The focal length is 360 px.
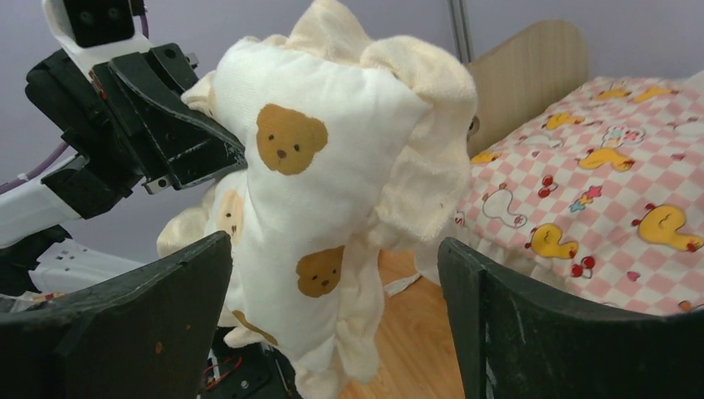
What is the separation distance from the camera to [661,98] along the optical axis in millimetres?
395

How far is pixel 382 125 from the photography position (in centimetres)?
17.3

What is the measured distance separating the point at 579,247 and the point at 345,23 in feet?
0.989

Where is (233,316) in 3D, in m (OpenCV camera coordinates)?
(-0.078, 0.080, 0.240)

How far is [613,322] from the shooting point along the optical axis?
0.048 metres

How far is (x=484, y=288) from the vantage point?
0.094m

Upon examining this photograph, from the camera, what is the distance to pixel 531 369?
0.232ft

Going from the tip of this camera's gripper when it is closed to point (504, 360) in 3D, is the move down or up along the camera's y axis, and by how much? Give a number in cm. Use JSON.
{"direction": "down", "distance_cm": 2.0}

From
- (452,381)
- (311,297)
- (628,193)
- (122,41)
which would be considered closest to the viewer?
(311,297)

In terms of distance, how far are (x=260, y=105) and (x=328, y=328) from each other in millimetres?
138

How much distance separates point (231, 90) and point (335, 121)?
7.0cm

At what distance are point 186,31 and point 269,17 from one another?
154 mm

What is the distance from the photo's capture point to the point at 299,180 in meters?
0.182

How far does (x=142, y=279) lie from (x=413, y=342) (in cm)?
44.3

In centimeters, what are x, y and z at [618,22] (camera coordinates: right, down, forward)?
(43.6, -28.2, 56.8)

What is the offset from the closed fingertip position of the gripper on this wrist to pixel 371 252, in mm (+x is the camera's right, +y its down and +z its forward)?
(20, 15, 67)

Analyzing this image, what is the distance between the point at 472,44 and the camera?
0.872m

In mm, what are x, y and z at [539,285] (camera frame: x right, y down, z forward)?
(47, 22, 88)

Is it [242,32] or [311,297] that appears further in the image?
[242,32]

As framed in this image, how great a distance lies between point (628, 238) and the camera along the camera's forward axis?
322 mm

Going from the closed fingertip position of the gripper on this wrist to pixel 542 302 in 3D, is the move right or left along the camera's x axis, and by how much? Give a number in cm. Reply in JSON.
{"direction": "right", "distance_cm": 4.6}

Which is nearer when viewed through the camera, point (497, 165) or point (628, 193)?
point (628, 193)

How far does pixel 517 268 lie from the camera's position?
39.7 cm

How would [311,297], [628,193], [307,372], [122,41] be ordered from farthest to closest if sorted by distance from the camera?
[628,193], [122,41], [307,372], [311,297]

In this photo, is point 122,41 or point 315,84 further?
point 122,41

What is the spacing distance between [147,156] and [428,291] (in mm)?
421

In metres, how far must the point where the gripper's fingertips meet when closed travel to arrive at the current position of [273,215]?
0.055
